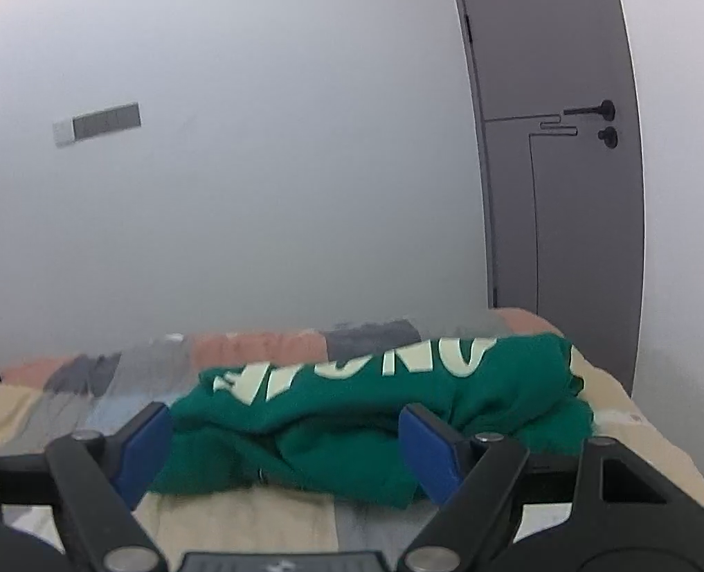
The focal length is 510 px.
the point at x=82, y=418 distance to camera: 0.7 metres.
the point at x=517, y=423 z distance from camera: 0.4 metres.
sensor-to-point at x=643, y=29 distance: 0.8 metres.
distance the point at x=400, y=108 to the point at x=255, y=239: 0.7 metres.
